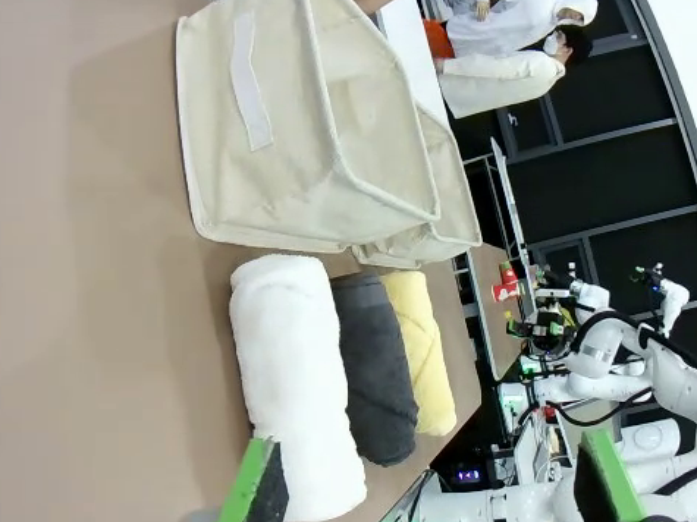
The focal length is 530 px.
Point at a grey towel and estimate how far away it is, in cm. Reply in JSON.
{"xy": [383, 408], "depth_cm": 53.7}
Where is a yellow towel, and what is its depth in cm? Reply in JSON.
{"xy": [405, 288], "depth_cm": 70.1}
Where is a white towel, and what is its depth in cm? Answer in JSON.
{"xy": [285, 321], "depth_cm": 38.7}
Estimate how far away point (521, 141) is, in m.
3.96
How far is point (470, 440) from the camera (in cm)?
218.4
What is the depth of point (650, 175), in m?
3.75
